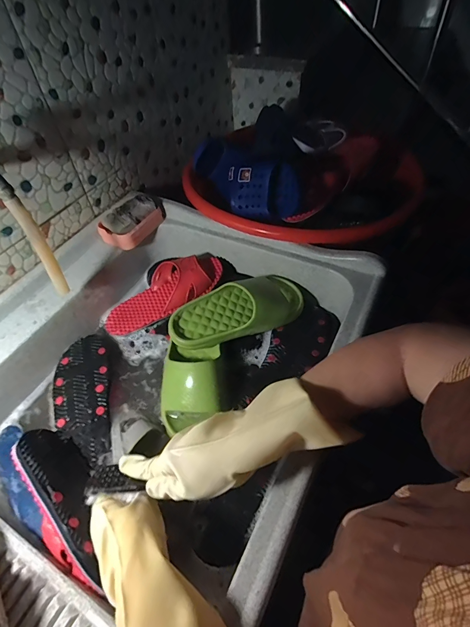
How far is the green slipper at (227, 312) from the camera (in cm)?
61.5
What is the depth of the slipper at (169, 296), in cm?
67.5
